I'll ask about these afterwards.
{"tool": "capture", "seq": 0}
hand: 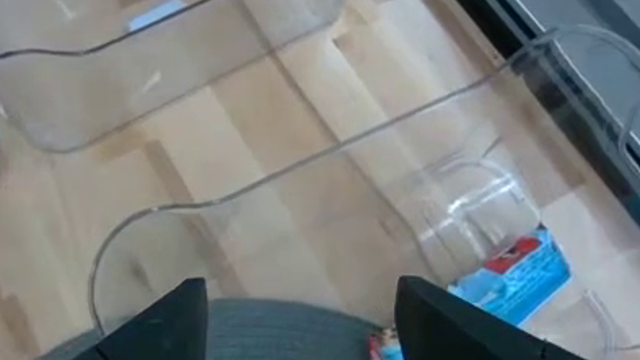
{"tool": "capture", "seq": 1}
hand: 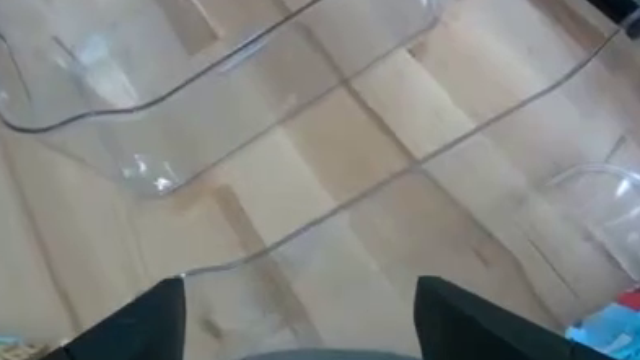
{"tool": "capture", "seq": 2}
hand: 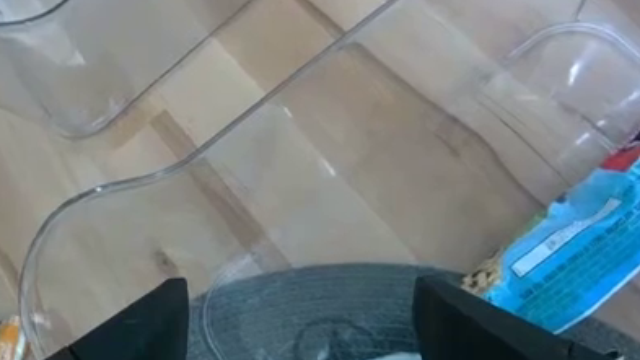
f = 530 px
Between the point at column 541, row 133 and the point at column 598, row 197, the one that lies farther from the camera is the point at column 541, row 133.
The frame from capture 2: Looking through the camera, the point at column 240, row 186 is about 10.2 inches away.
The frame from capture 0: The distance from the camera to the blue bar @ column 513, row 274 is 11.2 inches.
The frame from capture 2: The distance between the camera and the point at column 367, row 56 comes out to 10.6 inches.
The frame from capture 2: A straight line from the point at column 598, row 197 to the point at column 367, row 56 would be 4.8 inches long.
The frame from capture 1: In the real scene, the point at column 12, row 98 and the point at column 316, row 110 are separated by 8.8 inches, point to point.
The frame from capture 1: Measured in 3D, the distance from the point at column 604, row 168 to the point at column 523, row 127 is 1.7 inches.
